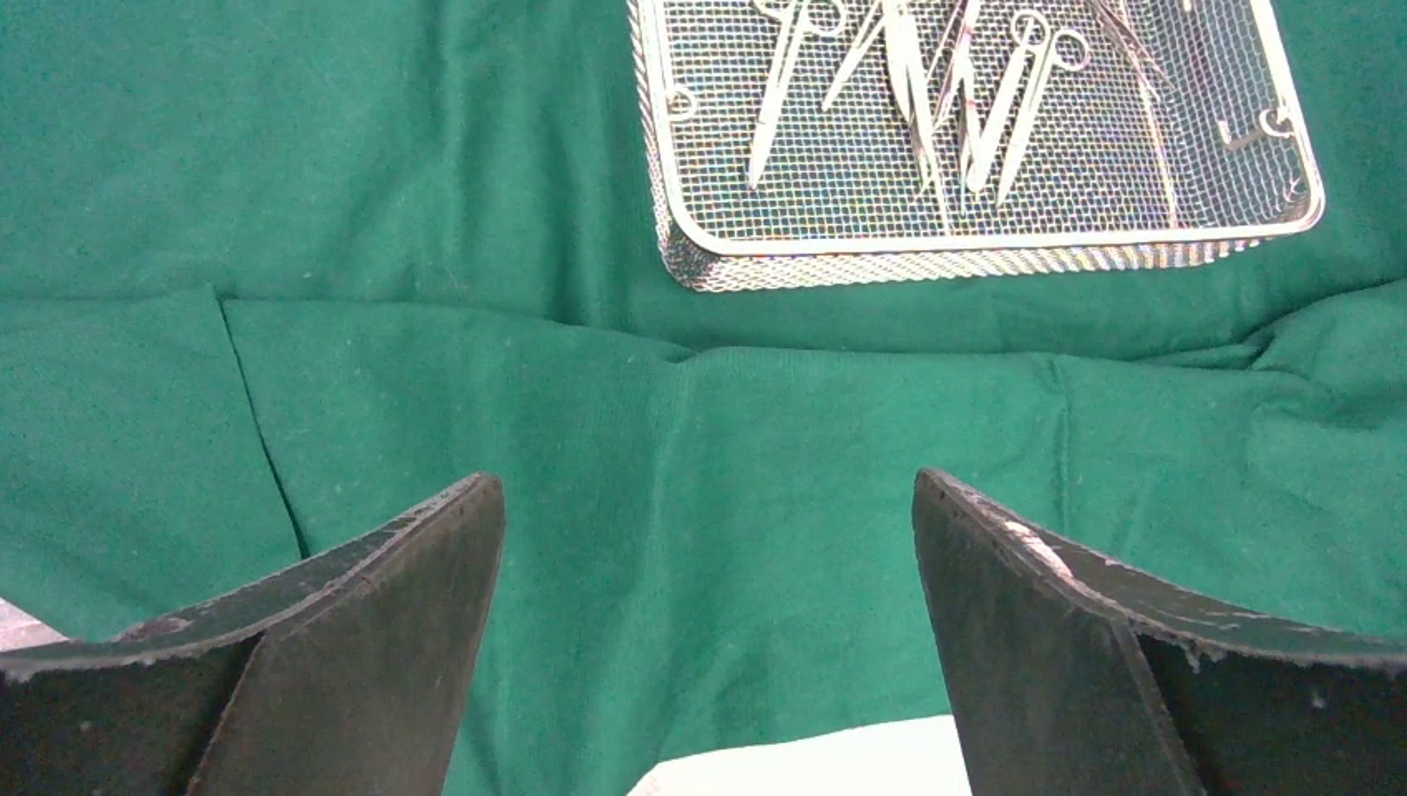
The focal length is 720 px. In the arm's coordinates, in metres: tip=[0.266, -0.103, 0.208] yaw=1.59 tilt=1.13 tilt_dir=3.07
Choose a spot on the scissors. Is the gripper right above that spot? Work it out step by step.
Scissors: pixel (783, 50)
Where the gripper would land: (639, 530)
Offset right in the picture ≈ 0.079 m
Offset up in the picture ≈ 0.267 m
Picture right, in the arm's axes = (cos(yaw), sin(yaw)) = (cos(1.59), sin(1.59)) = (-0.019, 1.000)
Picture up, in the arm's axes = (-sin(yaw), cos(yaw)) = (-1.000, -0.019)
Move = offset right × picture right + offset up × picture up = 0.079 × (-0.019, 1.000) + 0.267 × (-1.000, -0.019) = (-0.269, 0.074) m
New position = tip + move = (0.266, -0.103) + (-0.269, 0.074) = (-0.003, -0.029) m
Distance to move = √((-0.269)² + 0.074²) = 0.279 m
Lined up (within 0.02 m)? 0.279 ≥ 0.02, so no
